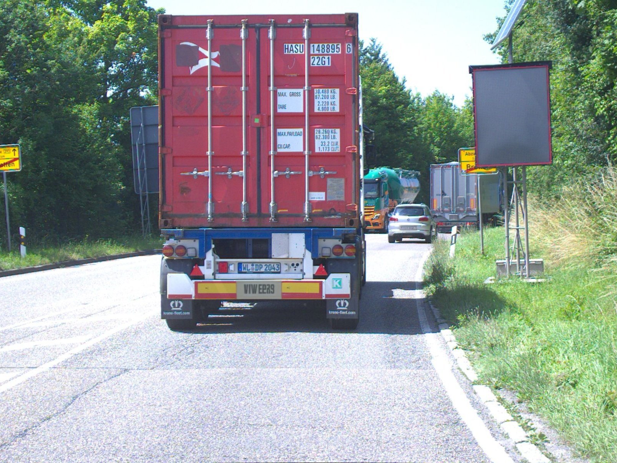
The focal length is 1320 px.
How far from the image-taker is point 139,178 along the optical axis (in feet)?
184

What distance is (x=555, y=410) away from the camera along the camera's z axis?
9.60 m

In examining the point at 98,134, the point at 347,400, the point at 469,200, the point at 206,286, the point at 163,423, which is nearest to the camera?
the point at 163,423

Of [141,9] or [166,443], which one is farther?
[141,9]

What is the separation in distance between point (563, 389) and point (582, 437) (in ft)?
5.78

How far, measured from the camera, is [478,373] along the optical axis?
12.2 metres

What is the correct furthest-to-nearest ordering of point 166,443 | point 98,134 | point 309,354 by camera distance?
point 98,134 → point 309,354 → point 166,443

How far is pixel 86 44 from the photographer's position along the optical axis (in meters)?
45.2

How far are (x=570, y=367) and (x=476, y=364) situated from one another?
1985 millimetres

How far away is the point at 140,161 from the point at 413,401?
46.6 meters

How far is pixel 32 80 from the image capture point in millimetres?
43749

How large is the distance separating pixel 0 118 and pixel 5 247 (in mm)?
8847

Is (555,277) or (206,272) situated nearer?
(206,272)

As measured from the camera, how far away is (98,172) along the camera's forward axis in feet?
158

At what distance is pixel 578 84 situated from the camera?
26588 millimetres

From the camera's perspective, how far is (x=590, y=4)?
25.1m

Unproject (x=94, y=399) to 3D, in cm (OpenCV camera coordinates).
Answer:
(-170, 132, 1051)

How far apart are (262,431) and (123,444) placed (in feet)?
3.13

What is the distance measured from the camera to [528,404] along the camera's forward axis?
10.2 meters

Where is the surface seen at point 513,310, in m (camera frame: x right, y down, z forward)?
(2.51, 0.96, 16.18)

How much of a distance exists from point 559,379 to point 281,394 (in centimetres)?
228

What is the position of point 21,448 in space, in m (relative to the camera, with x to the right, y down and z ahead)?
(-1.79, 1.35, 8.28)

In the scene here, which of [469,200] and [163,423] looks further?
[469,200]
